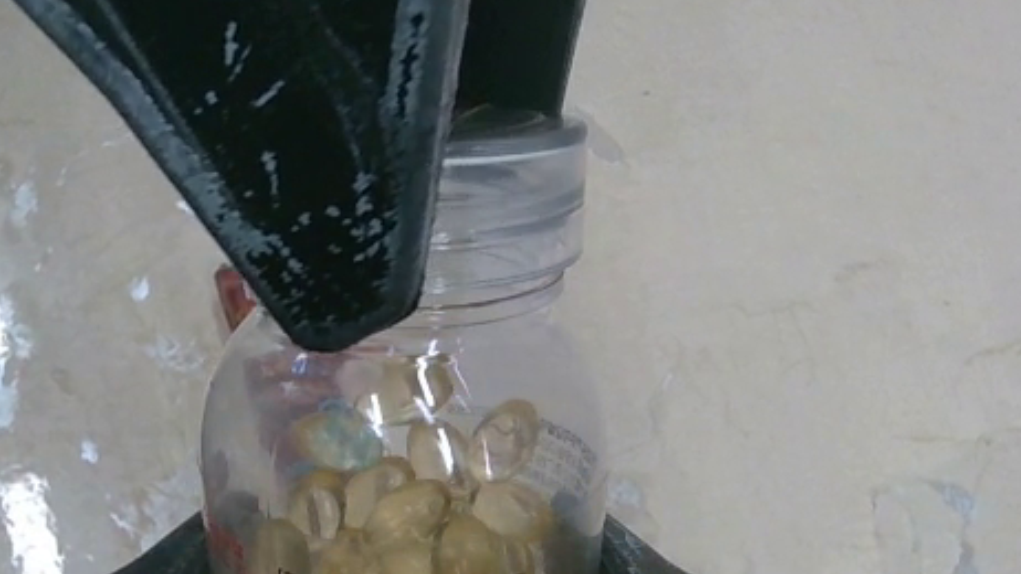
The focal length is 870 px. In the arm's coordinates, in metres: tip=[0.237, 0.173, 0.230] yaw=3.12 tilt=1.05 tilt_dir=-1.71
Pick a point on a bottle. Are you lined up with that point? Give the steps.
Bottle: pixel (405, 484)
Going straight down, the gripper lands at: (407, 513)
Offset right in the image ~ -0.010 m
Offset up in the image ~ 0.002 m
Image right, in the arm's axes = (cos(yaw), sin(yaw)) = (cos(3.12), sin(3.12)) = (-1.000, 0.022)
Image up, in the arm's axes = (-sin(yaw), cos(yaw)) = (-0.022, -1.000)
Move = offset right * image right + offset up * image up = -0.010 * (-1.000, 0.022) + 0.002 * (-0.022, -1.000) = (0.010, -0.002) m
Target = tip + move = (0.237, 0.173) + (0.010, -0.002) = (0.247, 0.171) m
Length of the move = sqrt(0.010**2 + (-0.002)**2) = 0.010 m
Lined up (within 0.02 m)? 0.010 < 0.02, so yes
